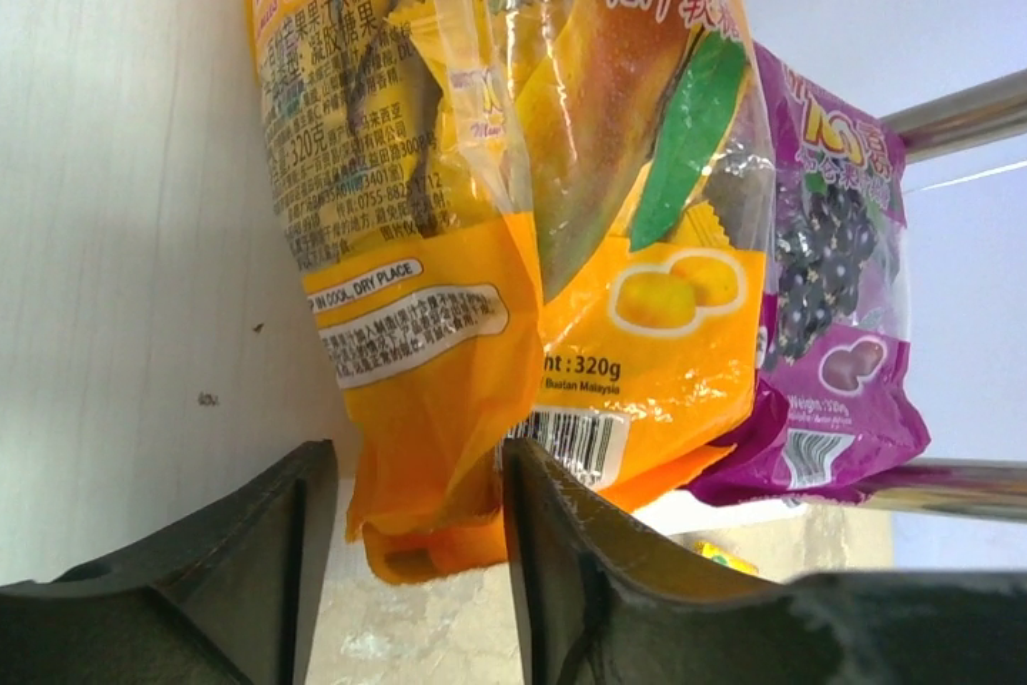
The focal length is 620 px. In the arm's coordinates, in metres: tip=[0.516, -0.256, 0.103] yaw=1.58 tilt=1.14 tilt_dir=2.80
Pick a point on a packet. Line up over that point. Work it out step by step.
Packet: at (391, 129)
Spot straight below the gripper: (378, 452)
Offset right in the picture ≈ -0.035 m (as if seen from straight overhead; perspective puts the point's pixel right of the landing spot)
Offset up in the picture ≈ 0.054 m
Picture right, in the arm's axes = (cos(yaw), sin(yaw)) = (cos(1.58), sin(1.58)) = (-0.009, 1.000)
Picture up, in the arm's axes = (-sin(yaw), cos(yaw)) = (-1.000, -0.009)
Move = offset right × picture right + offset up × picture up = -0.035 × (-0.009, 1.000) + 0.054 × (-1.000, -0.009) = (-0.054, -0.035) m
Target = tip + move = (0.516, -0.256) + (-0.054, -0.035) = (0.462, -0.291) m
Length of the move = √((-0.054)² + (-0.035)²) = 0.064 m
Lined up before the move (within 0.02 m)? 0.064 ≥ 0.02, so no
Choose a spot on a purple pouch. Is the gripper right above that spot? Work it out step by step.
Purple pouch: at (836, 360)
Spot straight below the gripper: (378, 452)
Offset right in the picture ≈ 0.175 m
Offset up in the picture ≈ 0.037 m
Picture right, in the arm's axes = (cos(yaw), sin(yaw)) = (cos(1.58), sin(1.58)) = (-0.009, 1.000)
Picture up, in the arm's axes = (-sin(yaw), cos(yaw)) = (-1.000, -0.009)
Move = offset right × picture right + offset up × picture up = 0.175 × (-0.009, 1.000) + 0.037 × (-1.000, -0.009) = (-0.039, 0.175) m
Target = tip + move = (0.516, -0.256) + (-0.039, 0.175) = (0.477, -0.081) m
Length of the move = √((-0.039)² + 0.175²) = 0.179 m
Lined up (within 0.02 m)? 0.179 ≥ 0.02, so no
